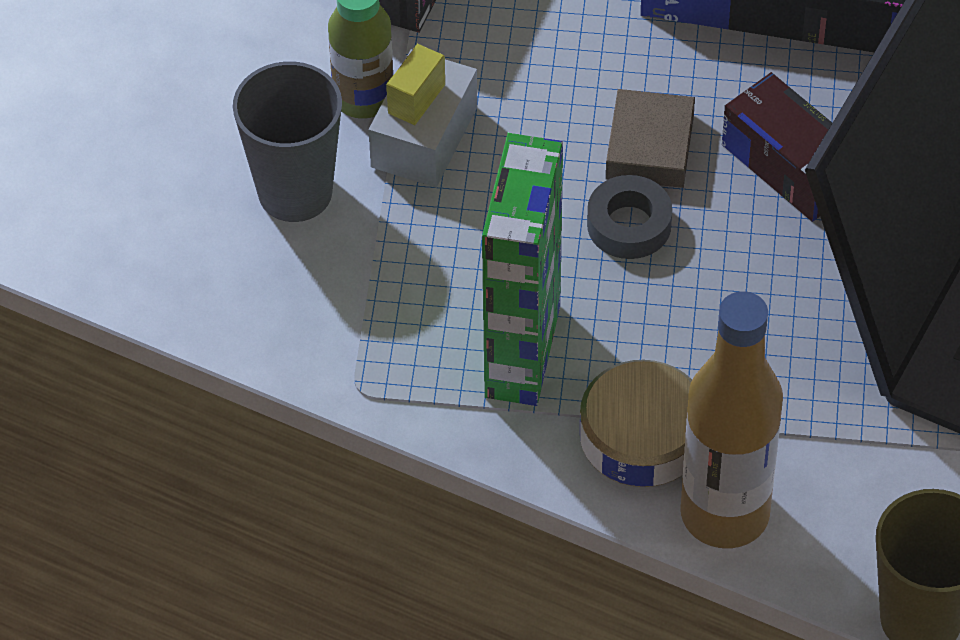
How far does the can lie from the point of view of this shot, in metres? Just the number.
2.28
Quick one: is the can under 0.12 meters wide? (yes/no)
Yes.
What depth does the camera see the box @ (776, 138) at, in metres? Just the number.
2.40
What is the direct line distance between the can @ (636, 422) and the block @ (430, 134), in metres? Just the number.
0.28
